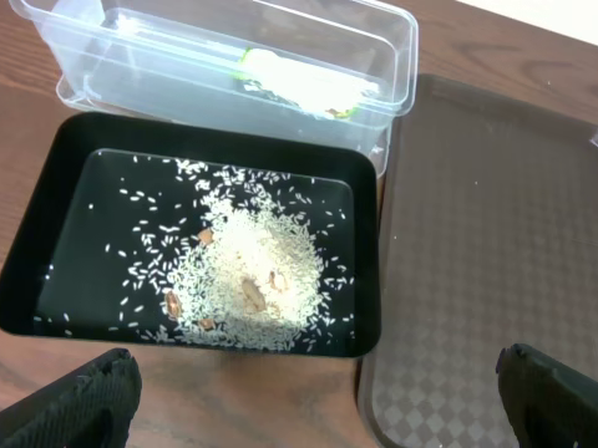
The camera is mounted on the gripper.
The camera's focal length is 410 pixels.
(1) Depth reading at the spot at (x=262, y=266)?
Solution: about 0.340 m
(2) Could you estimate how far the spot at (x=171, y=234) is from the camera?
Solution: about 0.351 m
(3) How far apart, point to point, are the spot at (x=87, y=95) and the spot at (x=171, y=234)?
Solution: about 0.165 m
